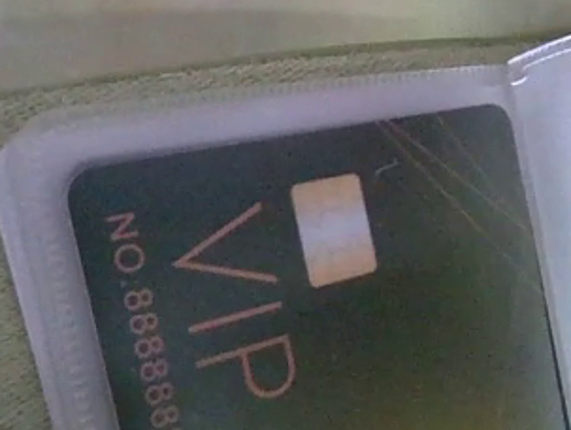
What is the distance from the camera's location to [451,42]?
10.8 centimetres

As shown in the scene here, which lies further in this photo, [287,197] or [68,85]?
[68,85]

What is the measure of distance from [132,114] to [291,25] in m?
0.04

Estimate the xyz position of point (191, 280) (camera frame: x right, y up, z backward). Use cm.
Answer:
(-0.9, -0.6, -7.2)

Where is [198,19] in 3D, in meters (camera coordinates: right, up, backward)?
(-0.012, 0.027, -0.103)

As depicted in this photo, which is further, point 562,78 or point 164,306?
point 562,78

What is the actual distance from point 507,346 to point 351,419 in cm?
2.5

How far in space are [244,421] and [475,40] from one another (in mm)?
67

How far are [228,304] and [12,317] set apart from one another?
0.02 m

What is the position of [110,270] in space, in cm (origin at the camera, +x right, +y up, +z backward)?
(-1.6, -0.5, -6.9)

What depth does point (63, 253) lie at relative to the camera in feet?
0.22

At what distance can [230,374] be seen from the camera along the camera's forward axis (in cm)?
7.2

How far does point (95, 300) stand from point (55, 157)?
0.01m

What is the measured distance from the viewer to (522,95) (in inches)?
3.73

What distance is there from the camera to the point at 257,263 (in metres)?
0.07

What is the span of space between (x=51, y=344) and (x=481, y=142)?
55 millimetres

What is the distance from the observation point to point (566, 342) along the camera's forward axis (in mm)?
95

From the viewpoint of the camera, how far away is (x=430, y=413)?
0.08 metres

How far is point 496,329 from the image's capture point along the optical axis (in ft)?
0.29

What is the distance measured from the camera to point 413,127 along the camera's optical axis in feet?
0.28

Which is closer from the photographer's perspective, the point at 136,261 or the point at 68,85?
the point at 136,261
